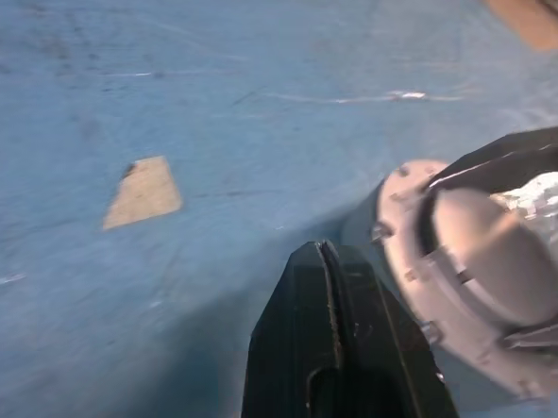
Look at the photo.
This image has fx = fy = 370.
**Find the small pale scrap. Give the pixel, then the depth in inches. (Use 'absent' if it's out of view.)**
(143,190), 5.4 inches

